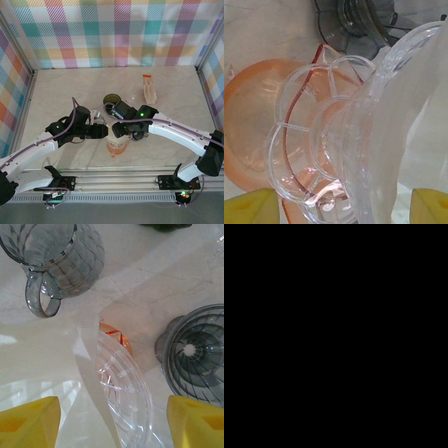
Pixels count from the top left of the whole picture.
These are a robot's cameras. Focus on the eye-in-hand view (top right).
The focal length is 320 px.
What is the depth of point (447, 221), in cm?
6.9
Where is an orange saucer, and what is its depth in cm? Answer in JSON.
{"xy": [245, 127], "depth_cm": 23.9}
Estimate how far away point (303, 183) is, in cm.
16.7
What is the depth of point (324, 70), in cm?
17.9
